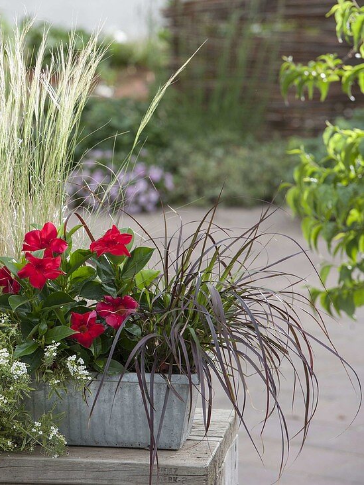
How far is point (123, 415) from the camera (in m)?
3.240
